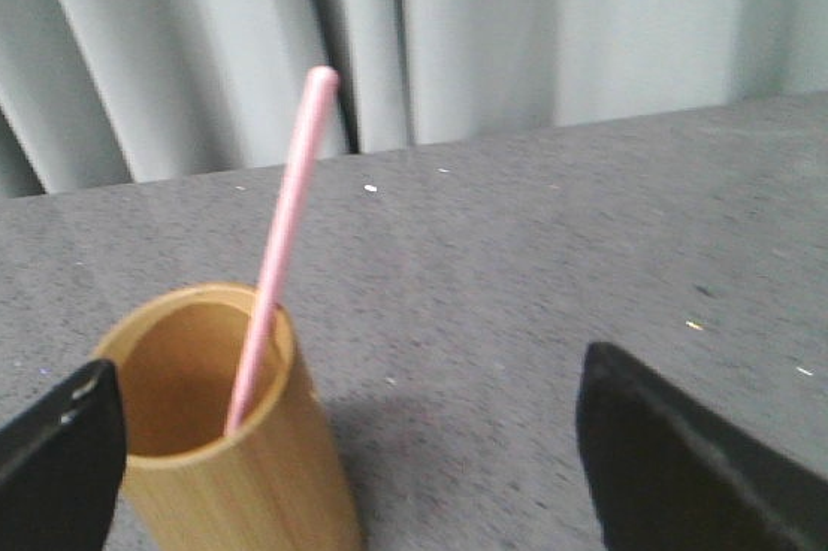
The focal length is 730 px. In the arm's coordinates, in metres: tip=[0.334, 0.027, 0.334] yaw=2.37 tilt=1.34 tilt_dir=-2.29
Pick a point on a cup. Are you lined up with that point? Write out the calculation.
Cup: at (251, 505)
Going straight down, the gripper lands: below the image
Gap right in the image ≈ -0.064 m
Gap up in the image ≈ 0.069 m
Image right, in the arm's axes = (cos(yaw), sin(yaw)) = (cos(2.37), sin(2.37)) = (-0.717, 0.697)
Image up, in the arm's axes = (-sin(yaw), cos(yaw)) = (-0.697, -0.717)
Move = gap right × image right + gap up × image up = -0.064 × (-0.717, 0.697) + 0.069 × (-0.697, -0.717) = (-0.002, -0.094) m
Target = tip + move = (0.334, 0.027) + (-0.002, -0.094) = (0.332, -0.067) m
Distance to move = √((-0.002)² + (-0.094)²) = 0.094 m
Lined up (within 0.02 m)? 0.094 ≥ 0.02, so no
